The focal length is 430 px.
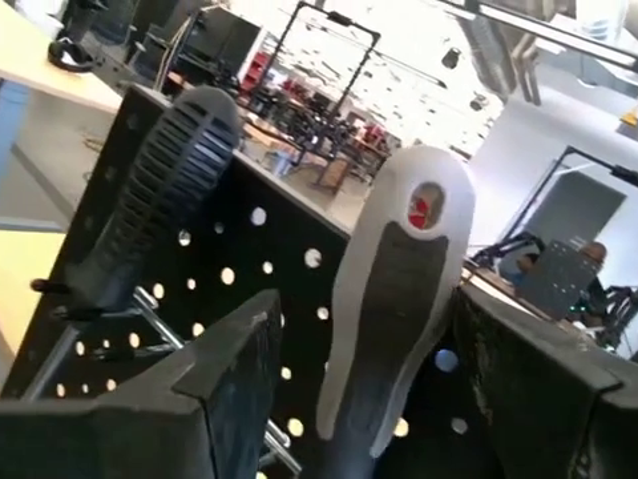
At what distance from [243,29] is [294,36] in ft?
1.575

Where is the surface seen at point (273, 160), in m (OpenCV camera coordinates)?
(-0.353, -0.607, 3.315)

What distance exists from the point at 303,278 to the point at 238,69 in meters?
4.002

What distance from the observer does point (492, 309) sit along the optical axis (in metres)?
0.089

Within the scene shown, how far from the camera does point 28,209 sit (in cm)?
222.7

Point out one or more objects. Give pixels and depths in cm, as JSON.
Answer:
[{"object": "grey-and-black tool handle", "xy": [396, 293], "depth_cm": 9.0}]

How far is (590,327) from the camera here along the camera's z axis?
285.8 cm

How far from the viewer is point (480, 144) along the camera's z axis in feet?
13.738

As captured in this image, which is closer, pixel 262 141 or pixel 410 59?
pixel 262 141

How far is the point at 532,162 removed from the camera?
156.53 inches

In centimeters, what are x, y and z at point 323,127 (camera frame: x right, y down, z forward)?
(3.6, -89.9, 345.7)

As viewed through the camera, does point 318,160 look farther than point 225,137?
Yes

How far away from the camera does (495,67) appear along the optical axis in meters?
4.063

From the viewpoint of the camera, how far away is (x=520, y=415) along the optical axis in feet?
0.250

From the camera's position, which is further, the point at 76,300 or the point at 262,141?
the point at 262,141

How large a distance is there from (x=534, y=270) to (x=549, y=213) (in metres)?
1.103

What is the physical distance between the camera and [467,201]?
0.087m

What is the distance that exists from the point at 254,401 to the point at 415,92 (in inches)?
179.63
